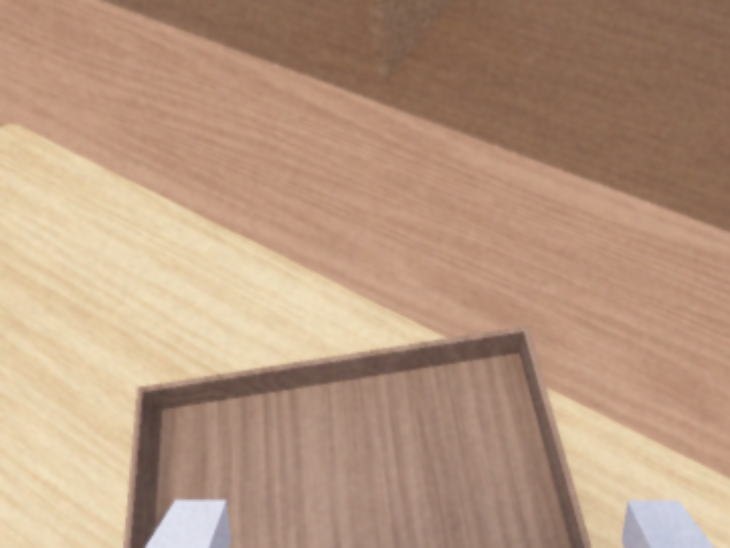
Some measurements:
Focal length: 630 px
| viewer distance to the tray at pixel (379, 504) | 29.3 cm |
| spatial distance the tray at pixel (379, 504) to the point at (197, 340) | 13.4 cm |
| closer to viewer the point at (482, 466) vs the point at (197, 340) | the point at (482, 466) |
| estimated depth of the point at (61, 191) | 42.1 cm |
